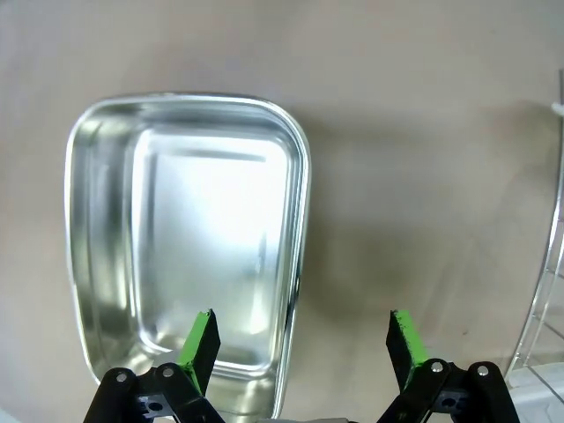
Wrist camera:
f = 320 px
(1) Say which is more distant from the camera: the spot at (72, 332) or the spot at (82, 140).
Solution: the spot at (72, 332)
(2) Compute the depth difference, the spot at (226, 359) minus the spot at (419, 215).
Solution: approx. 31mm
(3) I'd like to know the distance between the spot at (226, 359) and the spot at (530, 341).
Solution: approx. 235mm
(4) What's the distance to the spot at (460, 267) from the camera position?
Solution: approx. 180mm
(5) Give me the depth of the spot at (530, 341).
Solution: approx. 182mm
(6) Camera-to-spot at (438, 94) range?
Solution: approx. 164mm
(7) I need the actual distance from the spot at (419, 215) to the spot at (82, 140), not the on-screen one.
Solution: approx. 194mm
(8) Measure how far the spot at (438, 94) and the spot at (460, 267) are from each other.
Solution: approx. 108mm
